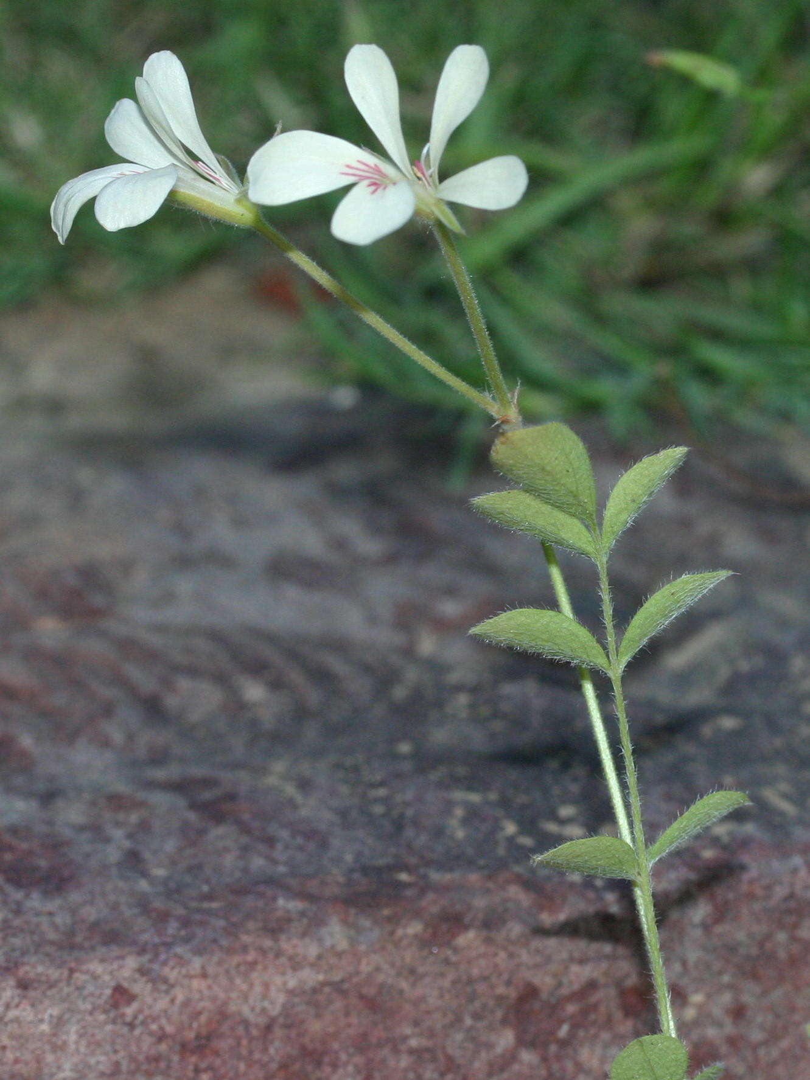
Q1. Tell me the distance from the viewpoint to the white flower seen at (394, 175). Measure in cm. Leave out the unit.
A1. 15.7

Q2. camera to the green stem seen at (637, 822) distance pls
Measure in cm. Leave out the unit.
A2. 16.7

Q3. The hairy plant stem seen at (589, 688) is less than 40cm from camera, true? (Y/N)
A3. Y

